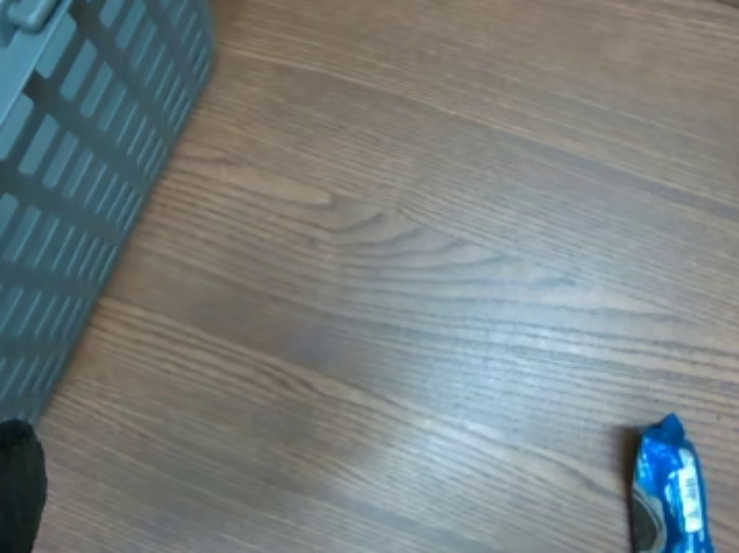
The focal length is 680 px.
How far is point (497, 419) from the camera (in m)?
0.463
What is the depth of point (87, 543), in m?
0.437
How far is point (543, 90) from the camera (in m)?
0.514
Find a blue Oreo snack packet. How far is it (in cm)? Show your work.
Position in the image: (671, 535)
Opposite edges: (631, 510), (703, 502)
Apparent size = √((703 − 631)² + (510 − 502)²) = 72 px
Real size ≈ 4.5 cm
Depth = focal length × real size ÷ apparent size = 680 × 4.5 ÷ 72 = 42.5 cm
